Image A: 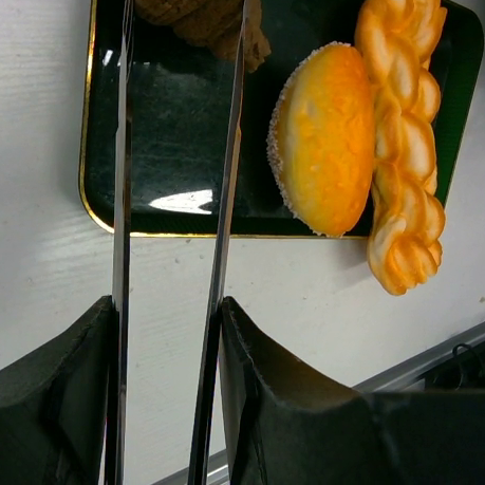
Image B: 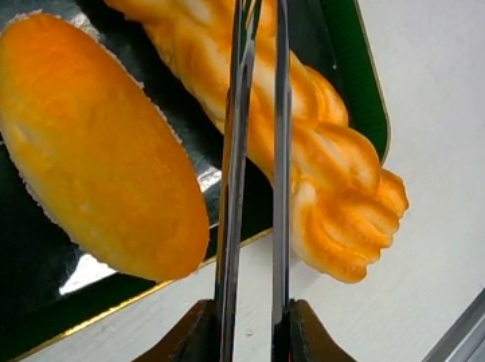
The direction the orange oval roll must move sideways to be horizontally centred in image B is right.
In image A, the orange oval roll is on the right.
